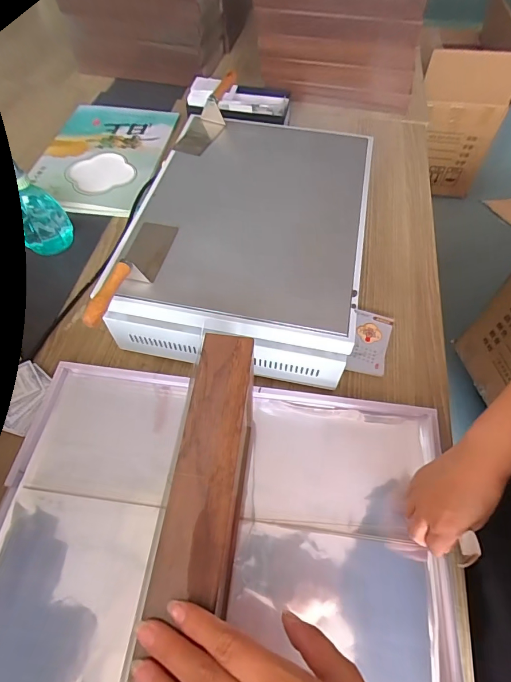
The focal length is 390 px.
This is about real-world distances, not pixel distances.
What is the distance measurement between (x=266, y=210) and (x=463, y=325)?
1006 mm

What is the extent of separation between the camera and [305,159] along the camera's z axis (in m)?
0.58

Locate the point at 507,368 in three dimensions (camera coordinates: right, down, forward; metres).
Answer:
(0.636, 0.070, 0.983)

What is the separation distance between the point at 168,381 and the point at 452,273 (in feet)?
3.62

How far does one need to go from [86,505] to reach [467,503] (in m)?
0.41

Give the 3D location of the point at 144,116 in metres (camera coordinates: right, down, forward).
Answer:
(-0.241, -0.488, 0.849)

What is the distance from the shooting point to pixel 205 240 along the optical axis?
1.699 ft

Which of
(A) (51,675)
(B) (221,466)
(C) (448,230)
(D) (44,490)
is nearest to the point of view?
(B) (221,466)

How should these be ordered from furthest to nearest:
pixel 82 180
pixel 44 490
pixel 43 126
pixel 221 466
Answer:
pixel 43 126 → pixel 82 180 → pixel 44 490 → pixel 221 466

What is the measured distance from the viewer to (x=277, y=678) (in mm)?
209

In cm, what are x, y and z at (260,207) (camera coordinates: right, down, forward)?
(0.8, -18.5, 54.3)

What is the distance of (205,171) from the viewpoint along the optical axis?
574 mm

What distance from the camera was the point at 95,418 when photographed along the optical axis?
519 millimetres

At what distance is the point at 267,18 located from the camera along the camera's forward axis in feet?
2.59

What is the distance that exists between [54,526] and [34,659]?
120 millimetres

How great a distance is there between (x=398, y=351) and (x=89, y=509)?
0.46m

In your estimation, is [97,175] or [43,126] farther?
[43,126]

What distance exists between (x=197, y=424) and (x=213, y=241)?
292mm

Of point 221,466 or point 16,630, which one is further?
point 16,630

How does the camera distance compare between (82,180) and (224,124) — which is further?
(82,180)

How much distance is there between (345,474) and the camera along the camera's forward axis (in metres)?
0.50

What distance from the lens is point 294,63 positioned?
2.826 feet

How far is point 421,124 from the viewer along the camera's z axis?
90.4 cm
